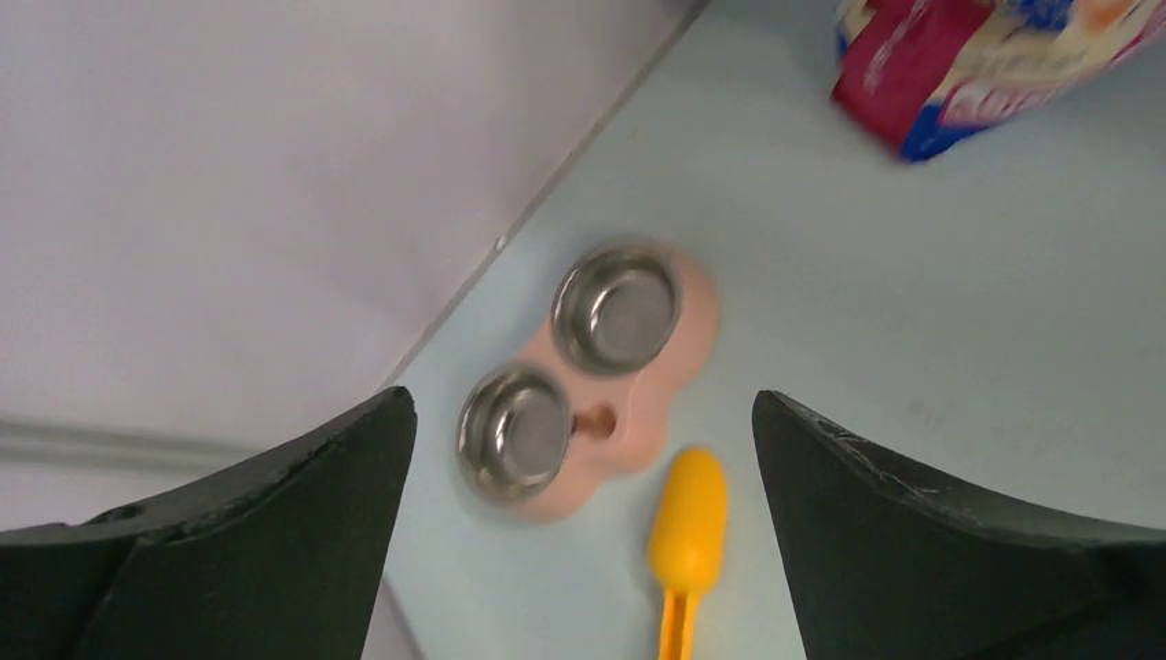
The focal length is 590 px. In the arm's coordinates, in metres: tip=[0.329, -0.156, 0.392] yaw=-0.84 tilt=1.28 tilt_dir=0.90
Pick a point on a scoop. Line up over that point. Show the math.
Scoop: at (686, 543)
Spot straight below the gripper: (821, 499)
Gap right in the image ≈ -0.098 m
Gap up in the image ≈ -0.032 m
Image right, in the arm's axes = (cos(yaw), sin(yaw)) = (cos(-0.84), sin(-0.84)) = (0.667, -0.745)
Image up, in the arm's axes = (-sin(yaw), cos(yaw)) = (0.745, 0.667)
Move = gap right * image right + gap up * image up = -0.098 * (0.667, -0.745) + (-0.032) * (0.745, 0.667) = (-0.089, 0.052) m
Goal = tip + move = (0.329, -0.156) + (-0.089, 0.052) = (0.240, -0.104) m
Length of the move = sqrt((-0.089)^2 + 0.052^2) = 0.103 m
Lined up already (within 0.02 m)? 0.103 >= 0.02, so no
